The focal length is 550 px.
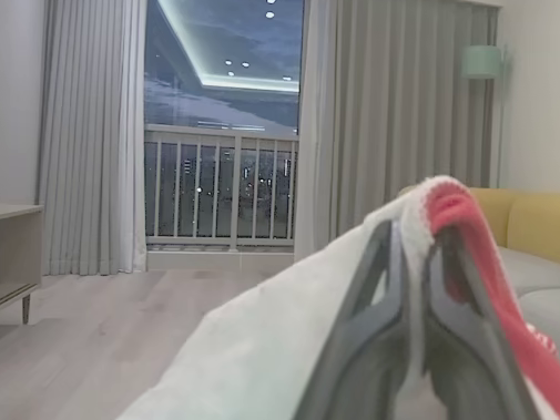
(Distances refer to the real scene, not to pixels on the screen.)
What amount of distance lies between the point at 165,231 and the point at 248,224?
0.517 metres

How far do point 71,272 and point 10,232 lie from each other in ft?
3.807

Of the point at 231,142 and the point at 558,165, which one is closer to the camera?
the point at 558,165

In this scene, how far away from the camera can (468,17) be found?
11.981 feet

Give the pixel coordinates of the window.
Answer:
(224, 110)

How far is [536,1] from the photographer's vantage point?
125.76 inches

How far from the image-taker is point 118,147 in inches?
138.64

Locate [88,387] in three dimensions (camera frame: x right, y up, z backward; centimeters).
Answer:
(-55.7, -53.1, -187.7)

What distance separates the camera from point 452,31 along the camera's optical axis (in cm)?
365.5

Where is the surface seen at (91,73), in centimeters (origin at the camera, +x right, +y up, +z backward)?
(-105.6, 79.5, -346.0)

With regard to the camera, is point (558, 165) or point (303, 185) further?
point (303, 185)

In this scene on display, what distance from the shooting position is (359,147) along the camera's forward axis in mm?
3711

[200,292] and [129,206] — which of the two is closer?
[200,292]

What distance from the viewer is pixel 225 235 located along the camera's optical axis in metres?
3.903

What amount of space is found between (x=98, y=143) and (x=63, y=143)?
0.572 ft

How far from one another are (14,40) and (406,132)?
2272mm

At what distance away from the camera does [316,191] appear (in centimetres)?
375.2

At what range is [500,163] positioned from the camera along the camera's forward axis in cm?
366.0
